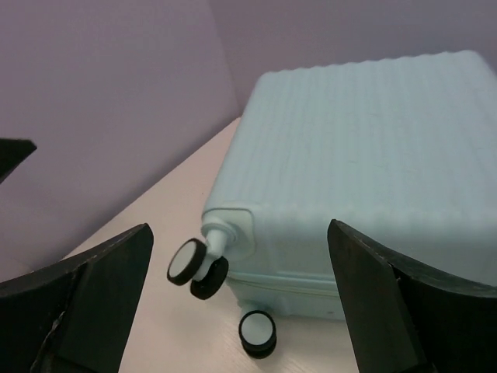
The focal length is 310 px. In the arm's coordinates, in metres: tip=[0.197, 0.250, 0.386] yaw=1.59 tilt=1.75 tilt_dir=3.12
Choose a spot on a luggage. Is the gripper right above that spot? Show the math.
Luggage: at (382, 147)
Where the gripper would land: (282, 343)
Error right in the image ~ 0.140 m
Error up in the image ~ 0.206 m
Image right, in the arm's axes = (cos(yaw), sin(yaw)) = (cos(1.59), sin(1.59)) = (-0.019, 1.000)
Image up, in the arm's axes = (-sin(yaw), cos(yaw)) = (-1.000, -0.019)
Move = error right * image right + error up * image up = 0.140 * (-0.019, 1.000) + 0.206 * (-1.000, -0.019) = (-0.209, 0.136) m
Target = tip + move = (0.197, 0.250) + (-0.209, 0.136) = (-0.012, 0.386) m
Length of the move = sqrt((-0.209)**2 + 0.136**2) = 0.249 m
Lined up (within 0.02 m)? 0.249 >= 0.02, so no
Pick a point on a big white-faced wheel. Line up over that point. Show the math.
Big white-faced wheel: at (258, 326)
Where the gripper would land: (282, 343)
Error right in the image ~ -0.057 m
Error up in the image ~ 0.110 m
Image right, in the arm's axes = (cos(yaw), sin(yaw)) = (cos(1.59), sin(1.59)) = (-0.019, 1.000)
Image up, in the arm's axes = (-sin(yaw), cos(yaw)) = (-1.000, -0.019)
Move = error right * image right + error up * image up = -0.057 * (-0.019, 1.000) + 0.110 * (-1.000, -0.019) = (-0.109, -0.059) m
Target = tip + move = (0.197, 0.250) + (-0.109, -0.059) = (0.088, 0.191) m
Length of the move = sqrt((-0.109)**2 + (-0.059)**2) = 0.124 m
Lined up before moving (within 0.02 m)? 0.124 >= 0.02, so no
